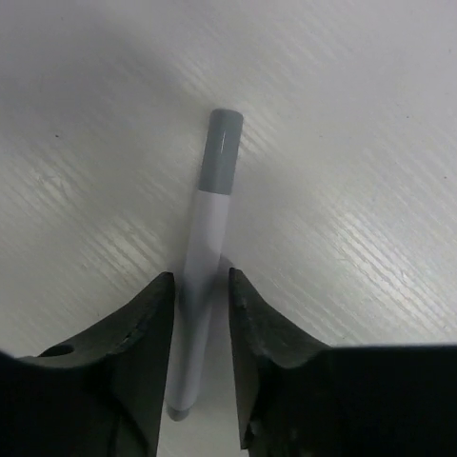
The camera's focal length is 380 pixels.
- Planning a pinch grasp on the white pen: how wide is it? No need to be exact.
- 13 millimetres
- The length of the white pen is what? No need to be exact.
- 126 millimetres
